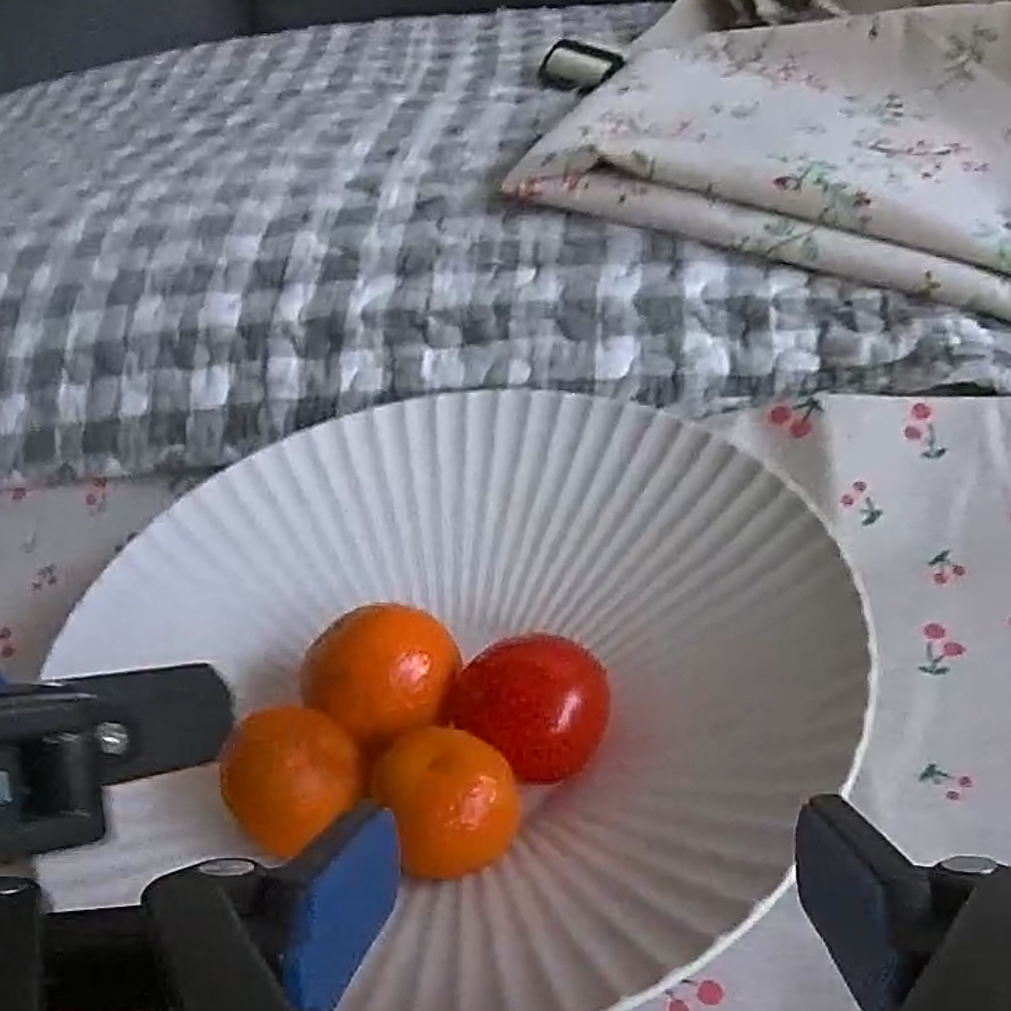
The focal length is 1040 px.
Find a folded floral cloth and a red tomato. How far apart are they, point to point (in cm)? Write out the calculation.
Folded floral cloth: pixel (946, 167), depth ~ 39.6 cm
Red tomato: pixel (536, 708), depth ~ 24.2 cm
Gap in the image plane ~ 25.8 cm
Depth gap = 39.6 - 24.2 = 15.4 cm
Total distance = sqrt(gap in the image plane**2 + depth gap**2) = sqrt(25.8**2 + 15.4**2) = 30.0 cm
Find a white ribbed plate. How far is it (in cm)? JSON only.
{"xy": [682, 556], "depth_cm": 28.3}
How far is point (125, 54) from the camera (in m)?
0.752
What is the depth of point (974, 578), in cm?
29.4
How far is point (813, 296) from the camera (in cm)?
35.9
